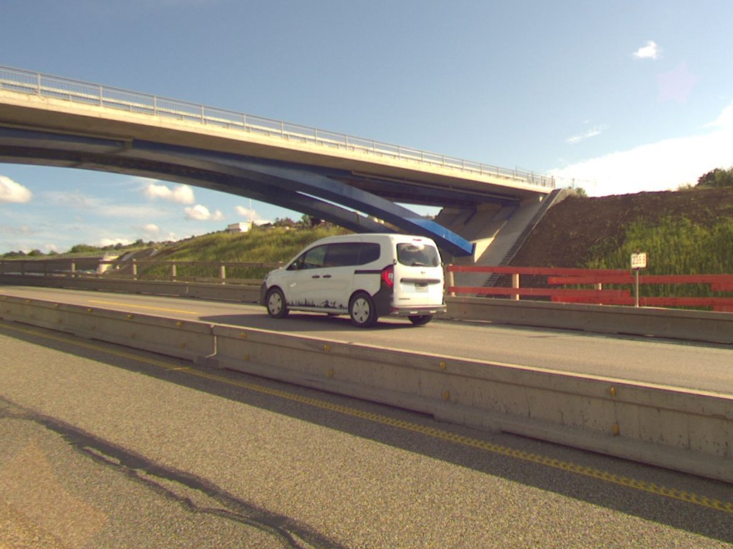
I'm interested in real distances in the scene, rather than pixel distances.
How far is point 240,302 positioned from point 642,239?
34558 mm

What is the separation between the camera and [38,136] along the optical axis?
1175 inches

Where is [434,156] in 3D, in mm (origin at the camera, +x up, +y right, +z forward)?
(8476, 5084, 45930)

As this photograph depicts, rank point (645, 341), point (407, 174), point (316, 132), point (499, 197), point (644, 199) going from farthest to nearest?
point (499, 197) → point (644, 199) → point (407, 174) → point (316, 132) → point (645, 341)

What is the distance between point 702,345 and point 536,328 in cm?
336

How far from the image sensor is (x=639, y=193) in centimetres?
5124

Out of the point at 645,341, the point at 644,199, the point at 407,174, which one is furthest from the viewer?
the point at 644,199

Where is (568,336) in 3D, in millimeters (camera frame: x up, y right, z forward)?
(-1079, 3564, 10860)

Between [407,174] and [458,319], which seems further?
[407,174]

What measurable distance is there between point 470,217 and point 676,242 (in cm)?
2267

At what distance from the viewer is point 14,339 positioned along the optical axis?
37.0 ft

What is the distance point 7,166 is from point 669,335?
35502 millimetres

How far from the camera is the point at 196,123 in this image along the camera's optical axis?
32.6 m

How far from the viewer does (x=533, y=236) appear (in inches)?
2053

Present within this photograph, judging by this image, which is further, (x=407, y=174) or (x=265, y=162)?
(x=407, y=174)

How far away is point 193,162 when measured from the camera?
116 feet

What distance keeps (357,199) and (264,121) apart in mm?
10218

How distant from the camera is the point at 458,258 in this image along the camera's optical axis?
34.1 feet

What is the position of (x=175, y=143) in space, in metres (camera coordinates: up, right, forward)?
(6.67, -9.83, 33.54)

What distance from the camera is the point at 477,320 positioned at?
33.9 ft

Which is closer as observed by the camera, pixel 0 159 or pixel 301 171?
pixel 0 159

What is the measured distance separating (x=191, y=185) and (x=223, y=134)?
958 cm

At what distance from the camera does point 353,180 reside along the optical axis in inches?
1710
